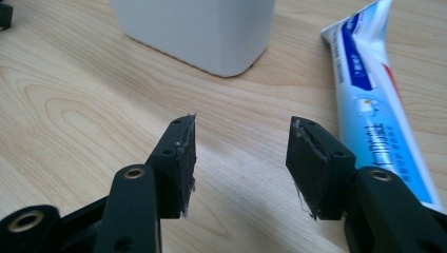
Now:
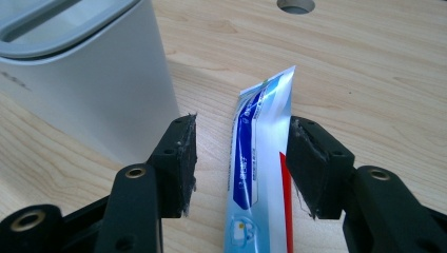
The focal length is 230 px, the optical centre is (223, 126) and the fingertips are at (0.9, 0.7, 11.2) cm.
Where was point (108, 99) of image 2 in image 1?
out of view
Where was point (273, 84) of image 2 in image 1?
[372, 6]
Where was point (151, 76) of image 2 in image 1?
out of view
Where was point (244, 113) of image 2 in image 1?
[344, 28]
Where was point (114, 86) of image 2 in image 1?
out of view
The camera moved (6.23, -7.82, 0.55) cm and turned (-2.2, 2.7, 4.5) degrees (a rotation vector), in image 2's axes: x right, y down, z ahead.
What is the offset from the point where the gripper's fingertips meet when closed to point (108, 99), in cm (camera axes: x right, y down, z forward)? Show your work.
In image 1: out of view, so can't triangulate
Depth by eye ≈ 11.8 cm
Right of the camera = (x - centre x) × depth / focal length = (108 - 223) × 11.8 / 230 = -5.9 cm
Down from the camera = (y - centre y) × depth / focal length = (99 - 126) × 11.8 / 230 = -1.4 cm
Offset = (right, down, depth) - fingertips = (-5.9, -1.4, 11.8) - (0.9, 0.7, 11.2) = (-6.8, -2.1, 0.6) cm
Would closing now pinch that exact spot? no
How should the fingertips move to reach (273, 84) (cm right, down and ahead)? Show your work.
In image 1: (372, 6)
Lens distortion: small
Without the rotation = (372, 6) rotated by (2.2, -2.7, -4.5) degrees = (350, -13)
Disparity in y = -13 - 84 = -97 px
Pixels from centre = -13 - 126 = -139 px
Depth = (focal length × move down - pixels from centre × move ahead) / disparity = (230 × (-7.82) - (-139) × 0.55) / (-97) = (-1798.6 - (-76.45)) / (-97) = -1722.15 / (-97) = 17.8 cm
Right of the camera = (x - centre x) × depth / focal length = (273 - 223) × 17.8 / 230 = 3.9 cm
Down from the camera = (y - centre y) × depth / focal length = (84 - 126) × 17.8 / 230 = -3.3 cm
Offset = (right, down, depth) - fingertips = (3.9, -3.3, 17.8) - (0.9, 0.7, 11.2) = (3.0, -4.0, 6.6) cm
Would closing now pinch that exact spot? no
